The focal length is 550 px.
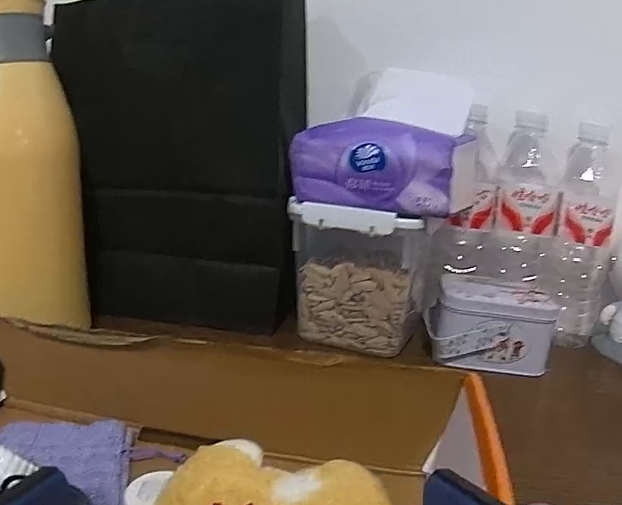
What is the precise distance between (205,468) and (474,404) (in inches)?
5.13

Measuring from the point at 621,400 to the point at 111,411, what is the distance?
1.342 feet

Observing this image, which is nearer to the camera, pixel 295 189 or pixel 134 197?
pixel 295 189

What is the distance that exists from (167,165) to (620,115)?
46.3cm

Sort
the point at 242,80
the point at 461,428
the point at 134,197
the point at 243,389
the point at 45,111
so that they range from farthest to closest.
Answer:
the point at 134,197, the point at 242,80, the point at 45,111, the point at 243,389, the point at 461,428

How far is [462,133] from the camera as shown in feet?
1.460

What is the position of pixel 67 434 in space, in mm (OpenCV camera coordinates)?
(-144, 106, 290)

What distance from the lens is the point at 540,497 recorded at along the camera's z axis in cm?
28.2

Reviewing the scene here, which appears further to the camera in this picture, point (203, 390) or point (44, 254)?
point (44, 254)

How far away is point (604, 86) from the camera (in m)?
0.497

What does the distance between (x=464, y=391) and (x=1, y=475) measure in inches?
9.05

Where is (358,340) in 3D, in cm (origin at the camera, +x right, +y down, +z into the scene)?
(4.1, 7.5, 46.5)

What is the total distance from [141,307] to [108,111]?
7.78 inches

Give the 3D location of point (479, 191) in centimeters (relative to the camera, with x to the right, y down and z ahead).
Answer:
(15.8, -6.1, 49.7)

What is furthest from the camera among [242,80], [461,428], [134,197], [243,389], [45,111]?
[134,197]

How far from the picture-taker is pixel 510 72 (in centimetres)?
51.5

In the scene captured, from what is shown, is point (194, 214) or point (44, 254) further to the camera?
point (194, 214)

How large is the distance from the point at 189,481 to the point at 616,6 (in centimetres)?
58.8

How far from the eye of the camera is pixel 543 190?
0.492 m

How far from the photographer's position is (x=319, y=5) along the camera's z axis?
53.6cm

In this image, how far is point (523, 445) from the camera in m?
0.338

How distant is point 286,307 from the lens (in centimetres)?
51.2

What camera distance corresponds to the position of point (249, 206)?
0.479m
